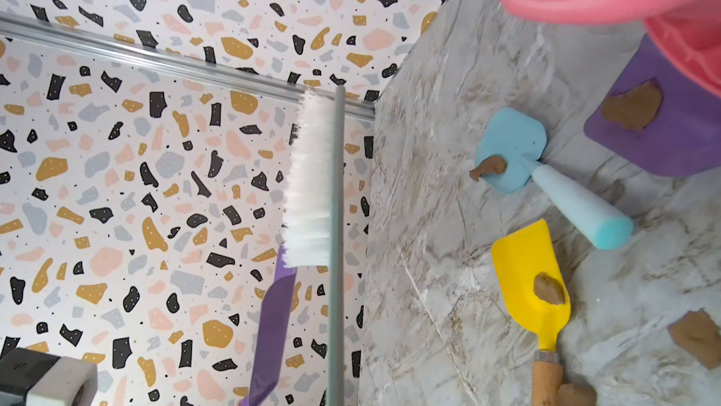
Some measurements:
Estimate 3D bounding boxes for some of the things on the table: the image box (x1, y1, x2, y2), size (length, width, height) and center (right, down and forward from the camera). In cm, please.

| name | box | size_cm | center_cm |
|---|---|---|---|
| light blue shovel | [475, 108, 634, 250] | [19.0, 6.2, 3.1] | [15.7, -1.2, 33.3] |

